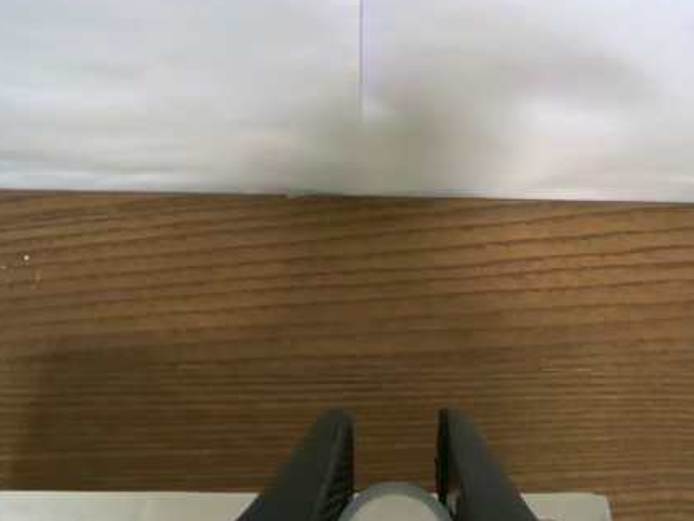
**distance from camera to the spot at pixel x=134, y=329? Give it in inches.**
9.3

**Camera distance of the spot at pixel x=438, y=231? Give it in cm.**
25.8

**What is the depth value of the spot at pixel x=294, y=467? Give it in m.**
0.080

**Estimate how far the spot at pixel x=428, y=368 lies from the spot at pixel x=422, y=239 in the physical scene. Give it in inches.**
2.5

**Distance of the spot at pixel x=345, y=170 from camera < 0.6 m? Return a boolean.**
true

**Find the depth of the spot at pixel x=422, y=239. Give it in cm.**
25.6

